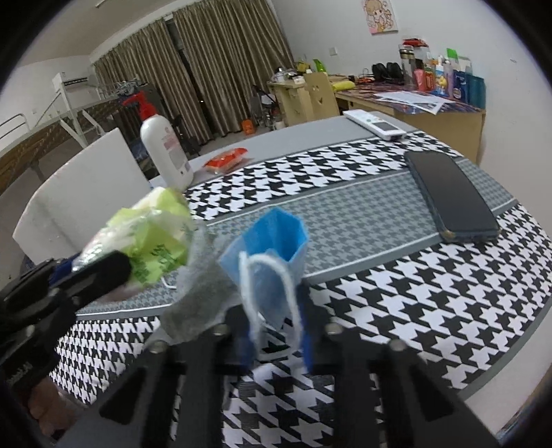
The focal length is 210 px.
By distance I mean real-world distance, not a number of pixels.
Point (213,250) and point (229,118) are 3703 mm apart.
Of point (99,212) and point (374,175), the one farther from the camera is point (374,175).
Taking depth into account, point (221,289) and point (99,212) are 173 mm apart.
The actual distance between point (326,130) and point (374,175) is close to 200 mm.
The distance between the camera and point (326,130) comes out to 382 mm.
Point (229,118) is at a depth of 3200 mm.
